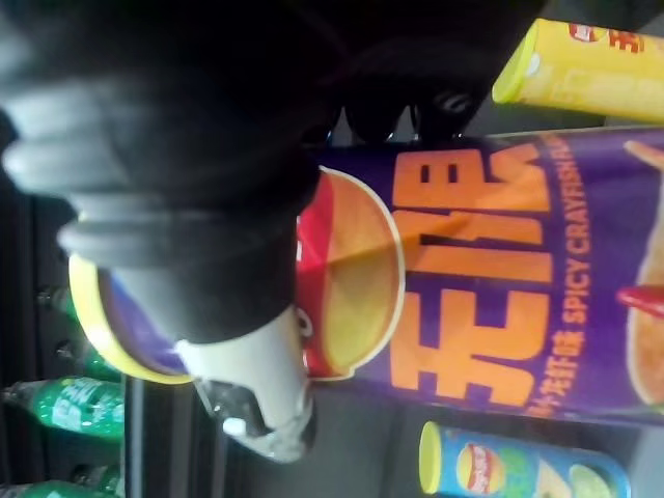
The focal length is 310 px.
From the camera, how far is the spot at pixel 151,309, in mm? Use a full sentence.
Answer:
The camera is separated from the spot at pixel 151,309 by 63 mm.
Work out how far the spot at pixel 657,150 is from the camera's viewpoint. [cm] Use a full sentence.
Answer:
The camera is separated from the spot at pixel 657,150 by 7 cm.
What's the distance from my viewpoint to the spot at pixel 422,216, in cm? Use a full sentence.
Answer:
The camera sees the spot at pixel 422,216 at a depth of 8 cm.
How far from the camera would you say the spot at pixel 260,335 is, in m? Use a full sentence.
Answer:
The estimated depth of the spot at pixel 260,335 from the camera is 0.06 m.
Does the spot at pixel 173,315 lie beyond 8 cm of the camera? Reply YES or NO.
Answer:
NO
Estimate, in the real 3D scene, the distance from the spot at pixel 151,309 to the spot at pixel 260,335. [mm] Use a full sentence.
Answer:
The spot at pixel 151,309 and the spot at pixel 260,335 sit about 22 mm from each other.
